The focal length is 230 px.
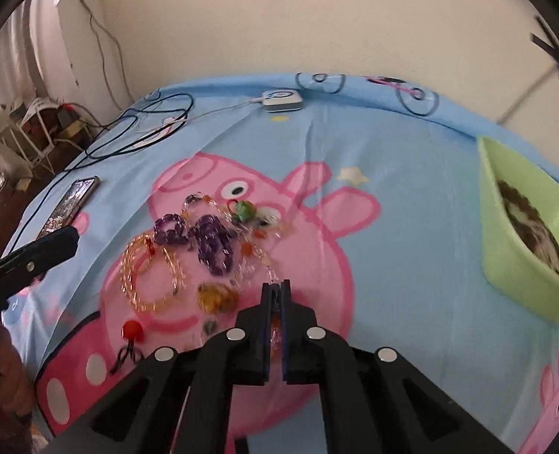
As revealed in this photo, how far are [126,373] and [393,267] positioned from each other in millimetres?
182

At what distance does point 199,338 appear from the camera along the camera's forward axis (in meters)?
0.11

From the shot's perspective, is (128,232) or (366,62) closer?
(128,232)

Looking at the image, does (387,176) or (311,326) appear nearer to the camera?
(311,326)

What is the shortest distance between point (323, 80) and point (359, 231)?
0.28 metres

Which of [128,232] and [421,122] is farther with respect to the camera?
[421,122]

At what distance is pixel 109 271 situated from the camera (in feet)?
0.48

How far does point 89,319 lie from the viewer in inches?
4.69

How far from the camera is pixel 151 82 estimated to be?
455 mm

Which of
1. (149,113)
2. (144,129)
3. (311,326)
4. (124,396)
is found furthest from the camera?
(149,113)

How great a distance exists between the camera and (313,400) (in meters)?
0.09

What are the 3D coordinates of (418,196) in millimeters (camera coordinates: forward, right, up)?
(168, 119, 27)

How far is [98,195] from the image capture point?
8.74 inches

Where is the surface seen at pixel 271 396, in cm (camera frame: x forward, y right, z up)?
(9.0, -0.3, -8.3)

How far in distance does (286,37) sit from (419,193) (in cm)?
33.9

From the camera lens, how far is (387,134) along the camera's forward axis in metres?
0.24

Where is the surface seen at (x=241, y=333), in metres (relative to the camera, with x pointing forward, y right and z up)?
(0.074, -0.014, -0.038)

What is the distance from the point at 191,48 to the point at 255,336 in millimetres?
542

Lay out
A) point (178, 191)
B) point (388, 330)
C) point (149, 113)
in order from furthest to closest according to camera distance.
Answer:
point (149, 113) > point (178, 191) > point (388, 330)

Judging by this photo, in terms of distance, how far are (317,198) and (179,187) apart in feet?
0.43

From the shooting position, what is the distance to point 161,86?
0.46 m

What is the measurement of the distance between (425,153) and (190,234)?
0.25 m

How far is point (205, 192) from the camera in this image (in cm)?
19.5
